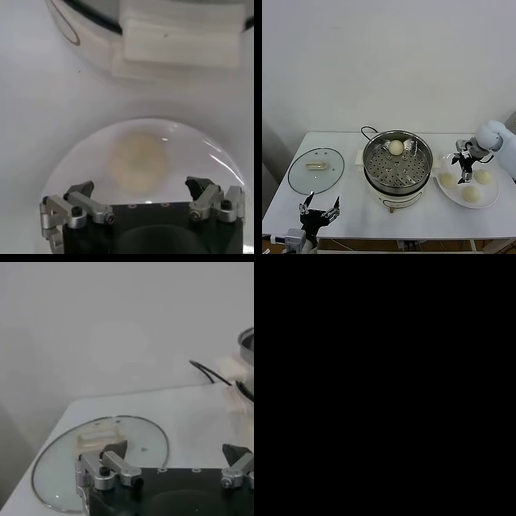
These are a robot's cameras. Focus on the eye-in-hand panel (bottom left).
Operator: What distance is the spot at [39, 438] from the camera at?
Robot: 87.7cm or so.
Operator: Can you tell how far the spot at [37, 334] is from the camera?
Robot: Its depth is about 71.3cm.
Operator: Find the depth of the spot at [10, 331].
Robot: That's 71.8cm.
